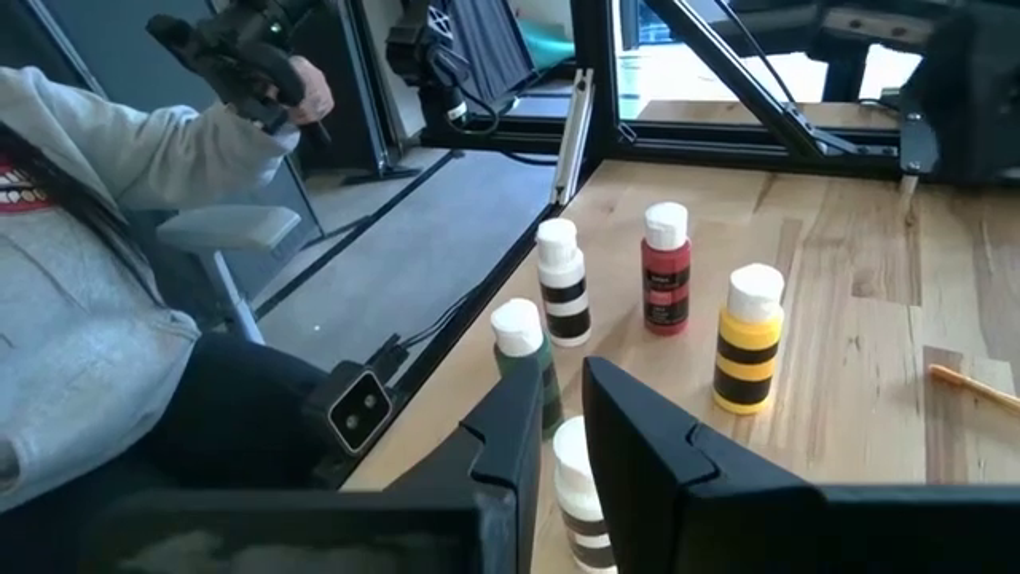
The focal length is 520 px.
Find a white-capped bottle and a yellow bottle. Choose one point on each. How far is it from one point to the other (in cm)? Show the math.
White-capped bottle: pixel (561, 257), depth ≈ 34.8 cm
Yellow bottle: pixel (753, 310), depth ≈ 27.5 cm
Difference in the image plane ≈ 10.1 cm
Depth difference = 34.8 − 27.5 = 7.3 cm
Straight-line distance = √(difference in the image plane² + depth difference²) = √(10.1² + 7.3²) = 12.5 cm
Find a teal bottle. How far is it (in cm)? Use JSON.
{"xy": [521, 345], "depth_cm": 28.7}
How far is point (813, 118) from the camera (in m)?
0.60
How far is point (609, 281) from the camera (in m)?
0.45
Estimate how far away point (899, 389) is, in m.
0.32
